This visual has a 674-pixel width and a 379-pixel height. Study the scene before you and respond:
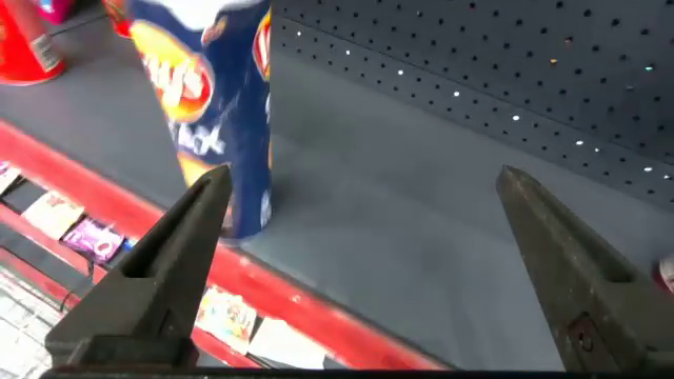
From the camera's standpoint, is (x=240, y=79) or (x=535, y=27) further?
(x=535, y=27)

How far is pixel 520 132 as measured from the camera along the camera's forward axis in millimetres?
424

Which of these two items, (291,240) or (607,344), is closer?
(607,344)

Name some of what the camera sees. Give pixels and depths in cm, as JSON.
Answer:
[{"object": "blue chip can", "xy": [228, 95], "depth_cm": 16.1}]

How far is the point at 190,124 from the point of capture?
17.1 centimetres

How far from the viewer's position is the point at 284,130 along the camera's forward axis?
396 mm

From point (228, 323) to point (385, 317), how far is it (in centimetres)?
46.0

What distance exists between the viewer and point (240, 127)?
0.600ft

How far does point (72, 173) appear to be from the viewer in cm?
31.7

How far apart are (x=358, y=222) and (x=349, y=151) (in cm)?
9.6

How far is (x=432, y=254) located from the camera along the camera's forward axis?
0.318 meters

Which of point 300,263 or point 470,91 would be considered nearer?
point 300,263

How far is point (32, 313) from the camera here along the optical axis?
3.403 feet

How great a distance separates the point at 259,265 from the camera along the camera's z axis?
281 mm

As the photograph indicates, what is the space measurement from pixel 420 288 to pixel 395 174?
5.15 inches

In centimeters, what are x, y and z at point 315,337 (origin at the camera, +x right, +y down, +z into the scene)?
(-1.7, 11.1, 26.6)

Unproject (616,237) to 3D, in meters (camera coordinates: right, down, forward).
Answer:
(0.296, 0.048, 0.370)

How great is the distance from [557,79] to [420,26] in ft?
0.518
